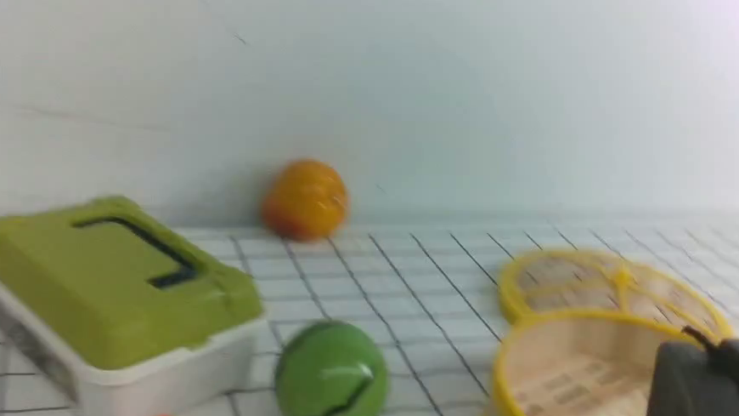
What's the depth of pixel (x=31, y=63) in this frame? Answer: 65.2 cm.
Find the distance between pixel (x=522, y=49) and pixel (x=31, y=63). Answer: 46.2 cm.
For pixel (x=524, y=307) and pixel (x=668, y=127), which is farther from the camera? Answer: Pixel (x=668, y=127).
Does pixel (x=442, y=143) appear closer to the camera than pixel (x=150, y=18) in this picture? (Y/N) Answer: N.
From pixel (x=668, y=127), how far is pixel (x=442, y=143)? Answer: 29.1 cm.
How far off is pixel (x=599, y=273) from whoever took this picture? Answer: 73.4 cm.
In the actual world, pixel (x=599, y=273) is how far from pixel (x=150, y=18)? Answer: 47.1 cm.
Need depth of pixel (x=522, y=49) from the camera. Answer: 79.1 cm.
